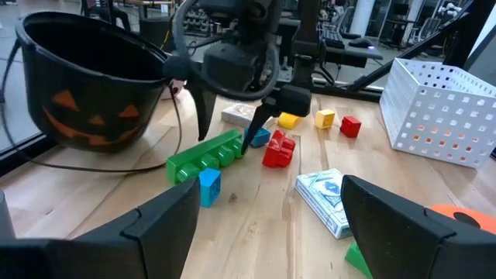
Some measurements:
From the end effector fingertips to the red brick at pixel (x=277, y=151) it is 0.259 metres.
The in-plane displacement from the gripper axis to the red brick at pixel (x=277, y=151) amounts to 0.028 metres right and 0.083 metres down.
